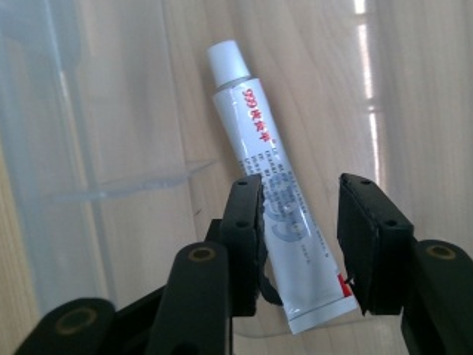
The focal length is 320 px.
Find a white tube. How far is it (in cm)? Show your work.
Position in the image: (315, 292)
Opposite edges: (210, 48), (325, 319)
Size in pixels = sqrt((325 - 210)**2 + (319 - 48)**2) = 294 px
Actual size ~ 13.1 cm
Distance from the camera = focal length * actual size / size in pixels = 320 * 13.1 / 294 = 14.3 cm
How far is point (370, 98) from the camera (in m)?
0.153
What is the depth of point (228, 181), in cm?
15.3
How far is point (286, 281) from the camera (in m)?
0.147
